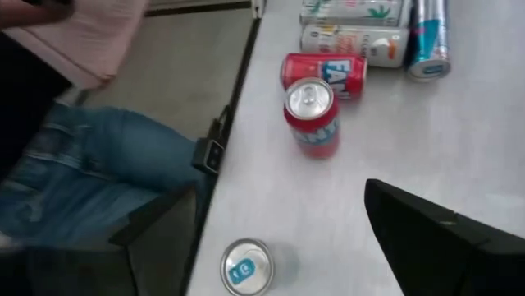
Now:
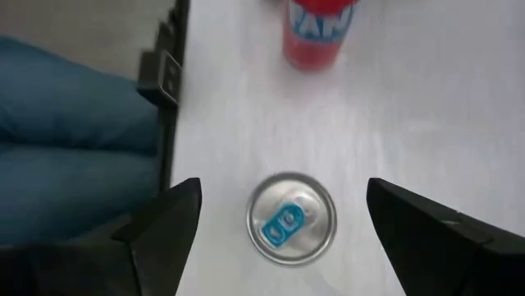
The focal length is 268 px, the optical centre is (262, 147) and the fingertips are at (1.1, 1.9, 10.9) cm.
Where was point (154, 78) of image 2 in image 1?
[202, 157]
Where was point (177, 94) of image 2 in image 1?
[218, 166]
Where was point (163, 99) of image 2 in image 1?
[207, 170]
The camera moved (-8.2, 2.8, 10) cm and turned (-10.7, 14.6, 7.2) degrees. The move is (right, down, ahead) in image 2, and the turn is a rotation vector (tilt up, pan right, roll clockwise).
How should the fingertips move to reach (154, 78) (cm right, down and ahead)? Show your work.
Match in image 1: (202, 157)
Lens distortion: small
Without the rotation = (202, 157) rotated by (10.7, -14.6, -7.2) degrees = (122, 118)
Parallax in y = 118 − 78 = 40 px
Pixels from centre = 118 − 147 = -29 px
Depth = (focal length × move down − pixels from centre × move ahead) ÷ parallax = (268 × 2.8 − (-29) × 10) ÷ 40 = (750.4 − (-290)) ÷ 40 = 1040.4 ÷ 40 = 26.0 cm
Right of the camera = (x − centre x) × depth ÷ focal length = (154 − 262) × 26.0 ÷ 268 = -10.5 cm
Down from the camera = (y − centre y) × depth ÷ focal length = (78 − 147) × 26.0 ÷ 268 = -6.7 cm
From the fingertips = (right, down, depth) − fingertips = (-10.5, -6.7, 26.0) − (1.1, 1.9, 10.9) = (-11.6, -8.6, 15.1) cm
Would closing now pinch that exact spot? no
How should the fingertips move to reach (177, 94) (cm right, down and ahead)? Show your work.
Match in image 1: (218, 166)
Lens distortion: small
Without the rotation = (218, 166) rotated by (10.7, -14.6, -7.2) degrees = (143, 126)
Parallax in x = 143 − 177 = -34 px
Pixels from centre = 143 − 262 = -119 px
Depth = (focal length × move right − pixels from centre × move ahead) ÷ parallax = (268 × (-8.2) − (-119) × 10) ÷ (-34) = (-2197.6 − (-1190)) ÷ (-34) = -1007.6 ÷ (-34) = 29.6 cm
Right of the camera = (x − centre x) × depth ÷ focal length = (177 − 262) × 29.6 ÷ 268 = -9.4 cm
Down from the camera = (y − centre y) × depth ÷ focal length = (94 − 147) × 29.6 ÷ 268 = -5.9 cm
From the fingertips = (right, down, depth) − fingertips = (-9.4, -5.9, 29.6) − (1.1, 1.9, 10.9) = (-10.5, -7.8, 18.7) cm
Would closing now pinch that exact spot? no
